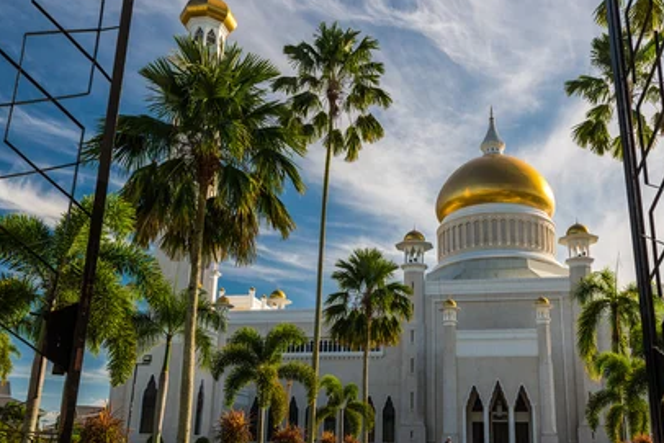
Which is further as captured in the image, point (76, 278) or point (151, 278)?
point (151, 278)

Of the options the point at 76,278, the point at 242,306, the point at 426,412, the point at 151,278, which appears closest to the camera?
the point at 76,278

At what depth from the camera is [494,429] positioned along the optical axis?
32.8m

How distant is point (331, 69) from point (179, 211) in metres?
8.10

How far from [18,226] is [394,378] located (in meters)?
25.9

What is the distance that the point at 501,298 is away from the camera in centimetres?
3470

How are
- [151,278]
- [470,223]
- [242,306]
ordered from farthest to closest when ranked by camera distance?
[242,306] → [470,223] → [151,278]

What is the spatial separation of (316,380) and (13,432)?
1553 centimetres

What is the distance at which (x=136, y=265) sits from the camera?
13.2 meters

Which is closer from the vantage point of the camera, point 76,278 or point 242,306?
point 76,278

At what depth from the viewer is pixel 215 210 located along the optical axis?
14.0 m

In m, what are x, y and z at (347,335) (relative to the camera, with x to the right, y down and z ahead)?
(0.57, 4.15, 23.01)

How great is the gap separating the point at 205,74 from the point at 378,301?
12.0 m

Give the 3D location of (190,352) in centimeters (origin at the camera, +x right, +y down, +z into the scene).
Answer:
(-267, 249, 1233)

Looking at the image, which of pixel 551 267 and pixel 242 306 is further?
pixel 242 306

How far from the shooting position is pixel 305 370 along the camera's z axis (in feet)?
71.5

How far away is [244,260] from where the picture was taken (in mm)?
14305

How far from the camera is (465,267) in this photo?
37801mm

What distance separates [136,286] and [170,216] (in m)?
1.82

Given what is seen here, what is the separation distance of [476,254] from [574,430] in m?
11.8

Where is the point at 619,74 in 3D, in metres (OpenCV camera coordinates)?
(1.45, -0.74, 3.16)

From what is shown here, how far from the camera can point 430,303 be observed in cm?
3541

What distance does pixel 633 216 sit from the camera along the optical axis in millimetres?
2972
